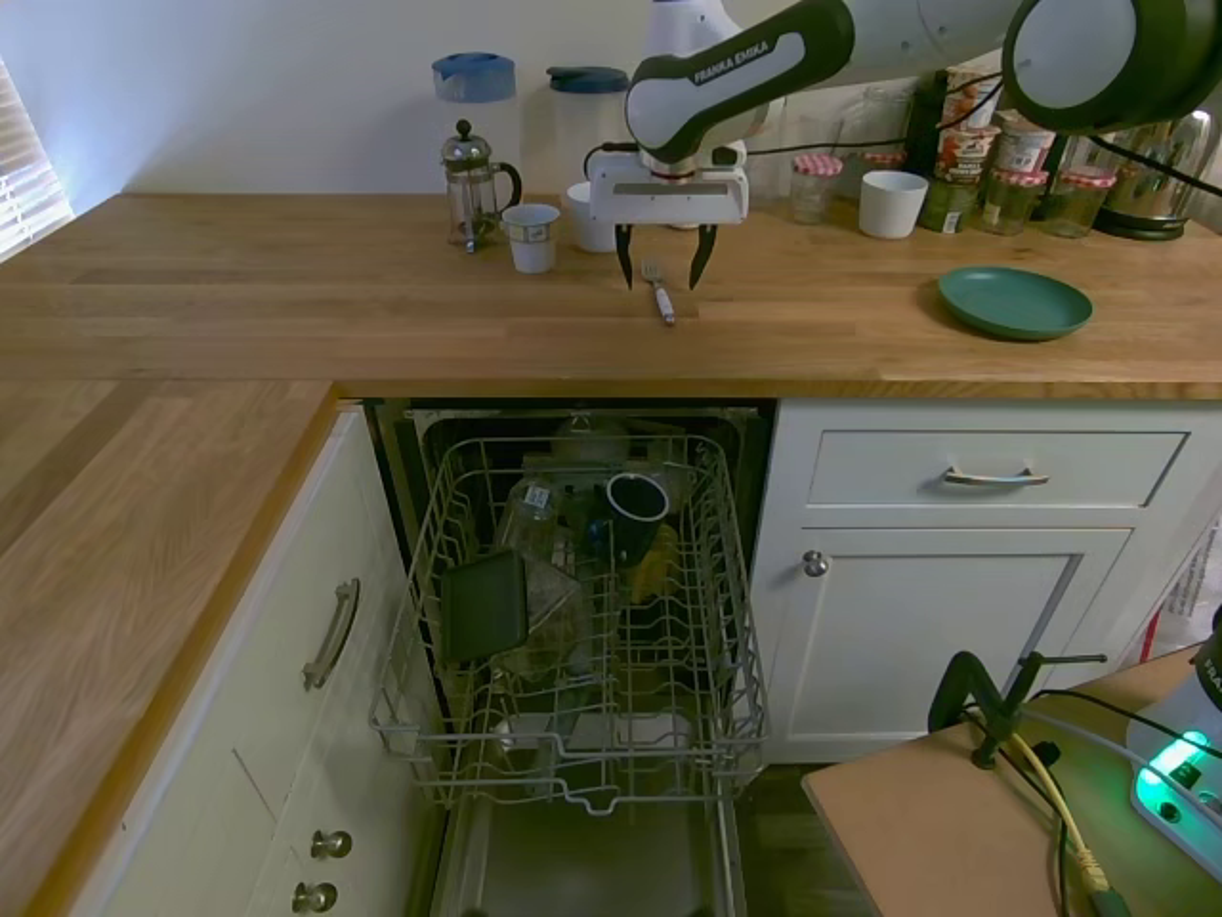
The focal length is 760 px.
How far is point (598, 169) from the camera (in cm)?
91.2
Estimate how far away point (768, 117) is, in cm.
79.1
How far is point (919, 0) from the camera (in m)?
0.57
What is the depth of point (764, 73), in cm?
64.7
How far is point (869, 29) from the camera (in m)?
0.59
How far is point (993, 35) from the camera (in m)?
0.56
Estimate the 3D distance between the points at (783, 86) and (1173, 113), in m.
0.28
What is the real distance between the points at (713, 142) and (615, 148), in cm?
17.8
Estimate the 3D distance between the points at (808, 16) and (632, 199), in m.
0.36
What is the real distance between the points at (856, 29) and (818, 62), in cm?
3.5
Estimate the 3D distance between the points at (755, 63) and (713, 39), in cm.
16.3
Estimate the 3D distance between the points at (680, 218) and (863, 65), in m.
0.36
